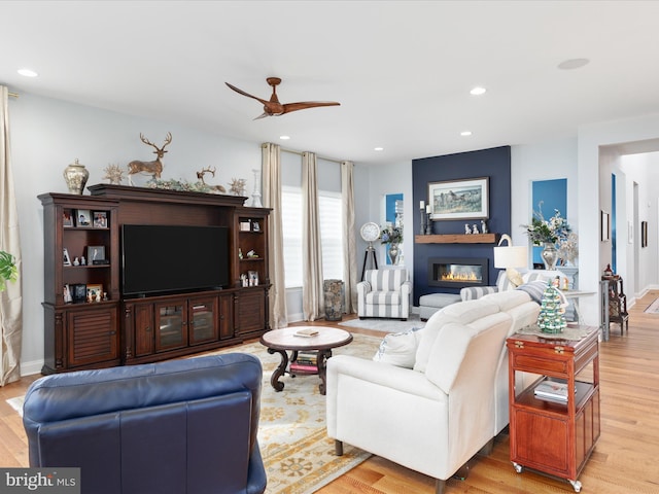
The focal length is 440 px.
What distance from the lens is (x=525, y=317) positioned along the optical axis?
2824mm

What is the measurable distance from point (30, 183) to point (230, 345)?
2.83 metres

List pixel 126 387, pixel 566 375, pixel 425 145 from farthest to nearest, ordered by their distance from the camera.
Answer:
pixel 425 145 > pixel 566 375 > pixel 126 387

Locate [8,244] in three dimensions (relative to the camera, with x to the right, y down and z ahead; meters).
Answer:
(-3.05, -0.02, 4.14)

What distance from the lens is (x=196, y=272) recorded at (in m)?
5.45

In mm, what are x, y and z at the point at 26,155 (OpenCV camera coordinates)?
(-3055, -918, 4391)

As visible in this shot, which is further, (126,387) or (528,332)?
(528,332)

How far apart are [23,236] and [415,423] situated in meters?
4.21

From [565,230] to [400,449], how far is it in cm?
536

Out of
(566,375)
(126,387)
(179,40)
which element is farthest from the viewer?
(179,40)

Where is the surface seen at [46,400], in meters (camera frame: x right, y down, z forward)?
(-0.74, 0.40, 1.14)

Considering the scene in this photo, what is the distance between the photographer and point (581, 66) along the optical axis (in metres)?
3.82

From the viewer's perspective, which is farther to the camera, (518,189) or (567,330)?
(518,189)

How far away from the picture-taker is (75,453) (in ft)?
3.77

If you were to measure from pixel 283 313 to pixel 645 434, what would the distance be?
4823mm

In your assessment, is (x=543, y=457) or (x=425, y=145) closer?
(x=543, y=457)

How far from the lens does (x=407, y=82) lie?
4.19 m

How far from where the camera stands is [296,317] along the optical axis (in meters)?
7.19

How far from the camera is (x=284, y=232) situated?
7.09m

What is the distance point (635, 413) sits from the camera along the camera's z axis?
3.27 metres

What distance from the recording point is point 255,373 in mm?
1412

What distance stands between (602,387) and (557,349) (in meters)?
2.10

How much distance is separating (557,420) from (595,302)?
4181mm
